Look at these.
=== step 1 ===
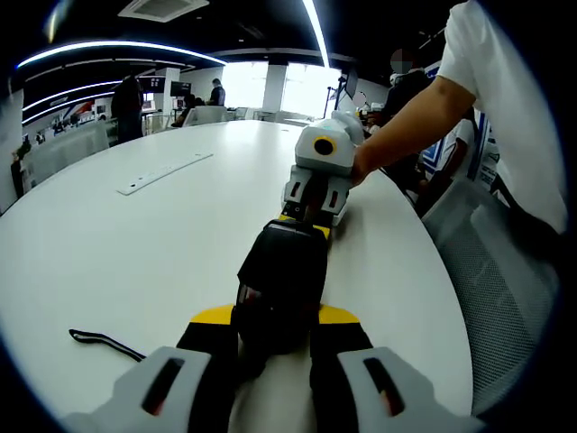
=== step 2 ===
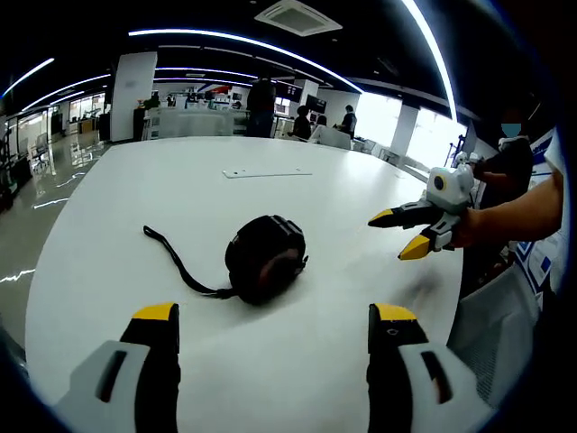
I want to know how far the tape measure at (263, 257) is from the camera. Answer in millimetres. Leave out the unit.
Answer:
168
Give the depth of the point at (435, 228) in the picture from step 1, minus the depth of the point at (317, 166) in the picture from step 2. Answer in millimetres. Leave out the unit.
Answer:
-425
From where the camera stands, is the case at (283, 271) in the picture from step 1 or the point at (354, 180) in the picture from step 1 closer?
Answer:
case at (283, 271) in the picture from step 1
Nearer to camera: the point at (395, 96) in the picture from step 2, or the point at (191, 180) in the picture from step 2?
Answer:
point at (191, 180) in the picture from step 2
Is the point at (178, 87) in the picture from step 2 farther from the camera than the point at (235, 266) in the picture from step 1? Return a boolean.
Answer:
True
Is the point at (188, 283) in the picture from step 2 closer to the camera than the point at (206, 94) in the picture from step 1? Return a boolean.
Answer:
True
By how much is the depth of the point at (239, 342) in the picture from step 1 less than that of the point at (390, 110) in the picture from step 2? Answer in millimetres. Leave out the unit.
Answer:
4463
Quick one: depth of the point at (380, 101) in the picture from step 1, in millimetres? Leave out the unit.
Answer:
4013
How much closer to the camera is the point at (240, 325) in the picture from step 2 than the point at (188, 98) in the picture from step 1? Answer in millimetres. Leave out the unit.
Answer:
2535
